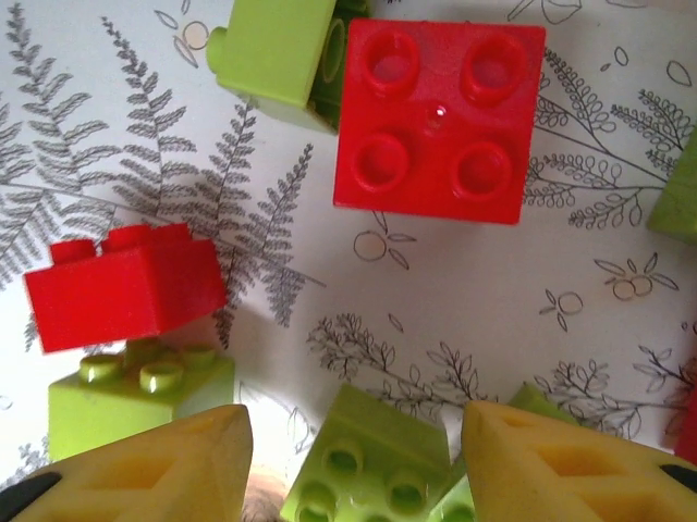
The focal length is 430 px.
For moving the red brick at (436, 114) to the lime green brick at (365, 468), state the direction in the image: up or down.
Down.
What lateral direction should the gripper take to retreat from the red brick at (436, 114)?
Left.
